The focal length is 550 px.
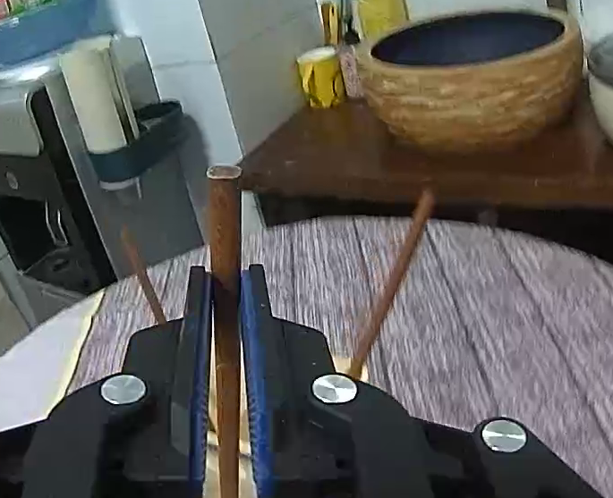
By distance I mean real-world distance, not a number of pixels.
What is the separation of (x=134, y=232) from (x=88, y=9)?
422 millimetres

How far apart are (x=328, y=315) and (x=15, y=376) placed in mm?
361

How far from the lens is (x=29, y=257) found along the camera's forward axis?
1.07 metres

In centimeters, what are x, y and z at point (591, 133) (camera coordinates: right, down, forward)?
(44.3, -15.4, 75.2)

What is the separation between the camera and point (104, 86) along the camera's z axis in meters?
0.76

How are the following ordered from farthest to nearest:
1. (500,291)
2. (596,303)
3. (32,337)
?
1. (32,337)
2. (500,291)
3. (596,303)

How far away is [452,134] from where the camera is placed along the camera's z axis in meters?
0.76

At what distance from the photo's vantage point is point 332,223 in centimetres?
71.9

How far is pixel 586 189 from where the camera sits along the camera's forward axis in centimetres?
66.0

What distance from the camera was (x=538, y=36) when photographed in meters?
0.84

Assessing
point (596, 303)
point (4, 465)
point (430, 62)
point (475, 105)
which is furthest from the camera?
point (430, 62)

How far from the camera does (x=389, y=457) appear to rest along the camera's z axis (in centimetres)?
7.1

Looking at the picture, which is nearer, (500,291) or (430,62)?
(500,291)

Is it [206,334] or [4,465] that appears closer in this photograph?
[4,465]

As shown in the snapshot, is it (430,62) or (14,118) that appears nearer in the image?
(14,118)

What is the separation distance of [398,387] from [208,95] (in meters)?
0.66

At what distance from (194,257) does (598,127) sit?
24.95 inches

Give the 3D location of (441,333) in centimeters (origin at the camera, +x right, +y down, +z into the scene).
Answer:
(13.1, 8.4, 52.1)

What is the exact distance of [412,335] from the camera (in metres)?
0.53

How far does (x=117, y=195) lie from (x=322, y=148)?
0.37m

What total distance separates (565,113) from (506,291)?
39.5 cm

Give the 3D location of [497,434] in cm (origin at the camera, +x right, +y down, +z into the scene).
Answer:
(2.8, 2.8, 7.5)

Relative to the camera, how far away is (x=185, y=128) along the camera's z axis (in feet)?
3.32
